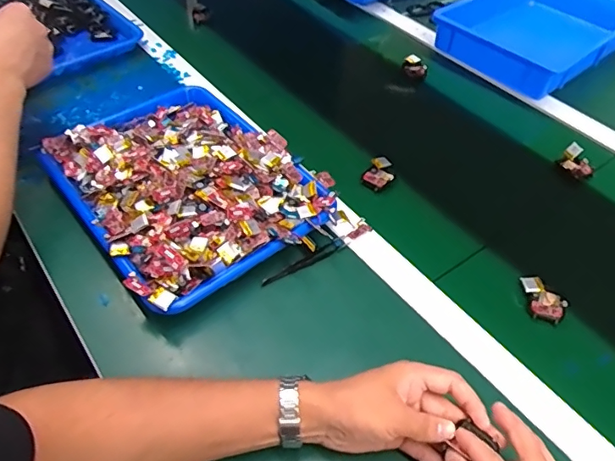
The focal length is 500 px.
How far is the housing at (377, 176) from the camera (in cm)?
68.1
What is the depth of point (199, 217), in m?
0.594
